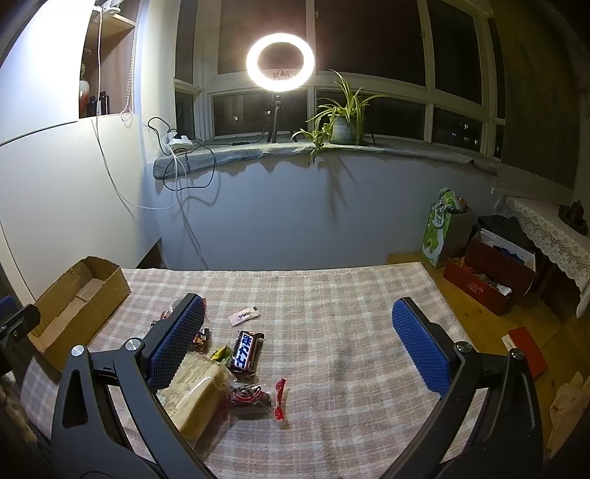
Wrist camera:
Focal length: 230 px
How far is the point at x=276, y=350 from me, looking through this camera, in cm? Estimated at 28.4 cm.
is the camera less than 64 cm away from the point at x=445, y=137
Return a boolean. false
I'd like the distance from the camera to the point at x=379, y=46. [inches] 44.4 in, roughly.
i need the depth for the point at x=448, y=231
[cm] The camera is 73.3 cm from the point at x=448, y=231.
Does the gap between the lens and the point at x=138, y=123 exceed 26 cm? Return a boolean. true
